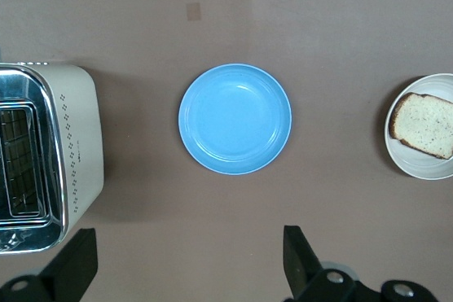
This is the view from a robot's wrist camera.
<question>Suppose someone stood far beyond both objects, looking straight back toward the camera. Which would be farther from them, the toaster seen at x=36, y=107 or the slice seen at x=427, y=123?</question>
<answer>the toaster</answer>
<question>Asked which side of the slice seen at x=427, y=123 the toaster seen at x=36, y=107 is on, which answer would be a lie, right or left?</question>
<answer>right</answer>
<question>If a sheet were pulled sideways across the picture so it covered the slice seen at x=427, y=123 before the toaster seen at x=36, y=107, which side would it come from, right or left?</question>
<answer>right</answer>
